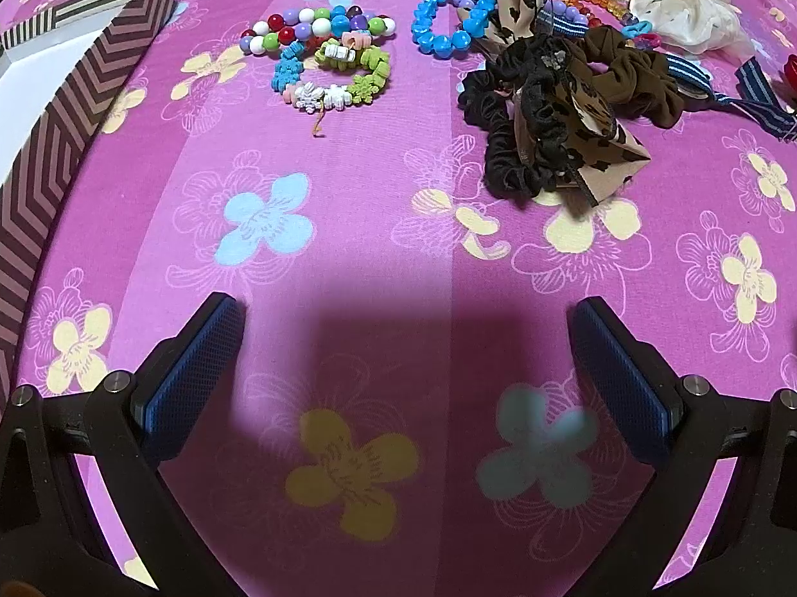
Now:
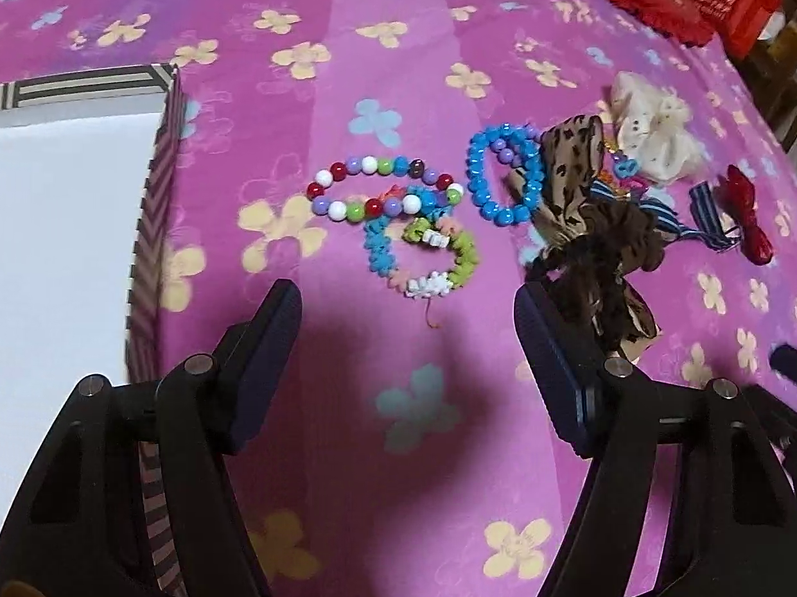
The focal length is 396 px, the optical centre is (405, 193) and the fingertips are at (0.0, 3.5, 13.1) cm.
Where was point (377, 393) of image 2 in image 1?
[230, 196]
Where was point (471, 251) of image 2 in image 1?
[380, 65]
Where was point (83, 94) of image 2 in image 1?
[100, 7]
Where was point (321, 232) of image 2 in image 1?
[241, 65]
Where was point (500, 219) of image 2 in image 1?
[436, 47]
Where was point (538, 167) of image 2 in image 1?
[489, 1]
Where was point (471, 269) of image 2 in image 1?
[374, 81]
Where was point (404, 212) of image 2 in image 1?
[314, 34]
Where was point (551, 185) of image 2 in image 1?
[498, 9]
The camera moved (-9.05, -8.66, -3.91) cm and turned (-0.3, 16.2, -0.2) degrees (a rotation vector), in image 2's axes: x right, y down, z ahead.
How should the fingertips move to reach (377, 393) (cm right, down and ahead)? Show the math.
In image 1: (230, 196)
Lens distortion: large, but it mostly cancels out here
Corrected for the turn = (230, 196) rotated by (0.3, -16.2, 0.2) degrees = (72, 193)
Parallax in x = 72 - 377 = -305 px
Pixels from centre = 72 - 405 = -333 px
Depth = (focal length * move right - pixels from centre * move ahead) / parallax = (396 * (-9.05) - (-333) * (-3.91)) / (-305) = (-3583.8 - 1302.03) / (-305) = -4885.83 / (-305) = 16.0 cm
Right of the camera: about -1.3 cm
Down from the camera: about 8.9 cm
From the fingertips = (right, down, depth) - fingertips = (-1.3, 8.9, 16.0) - (0.0, 3.5, 13.1) = (-1.3, 5.4, 2.9) cm
Between the fingers? no
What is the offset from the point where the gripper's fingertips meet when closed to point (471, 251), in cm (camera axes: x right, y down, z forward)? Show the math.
In image 1: (380, 65)
Lens distortion: small
Corrected for the turn = (380, 65) rotated by (0.3, -16.2, 0.2) degrees = (263, 55)
Parallax in x = 263 - 471 = -208 px
Pixels from centre = 263 - 405 = -142 px
Depth = (focal length * move right - pixels from centre * move ahead) / parallax = (396 * (-9.05) - (-142) * (-3.91)) / (-208) = (-3583.8 - 555.22) / (-208) = -4139.02 / (-208) = 19.9 cm
Right of the camera = (x - centre x) * depth / focal length = (471 - 405) * 19.9 / 396 = 3.3 cm
Down from the camera = (y - centre y) * depth / focal length = (251 - 193) * 19.9 / 396 = 2.9 cm
From the fingertips = (right, down, depth) - fingertips = (3.3, 2.9, 19.9) - (0.0, 3.5, 13.1) = (3.3, -0.6, 6.8) cm
Between the fingers? no
